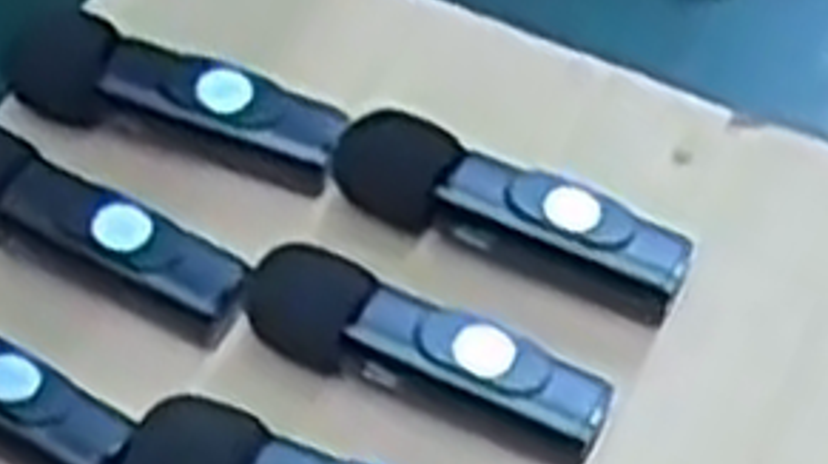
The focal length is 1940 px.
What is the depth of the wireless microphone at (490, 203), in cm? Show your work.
Edges: (337, 145), (683, 282)
Real size across the view ≈ 6.7 cm
Size in pixels = √((683 - 337)² + (282 - 145)²) = 372 px
Depth = focal length × real size / size in pixels = 1940 × 6.7 / 372 = 34.9 cm
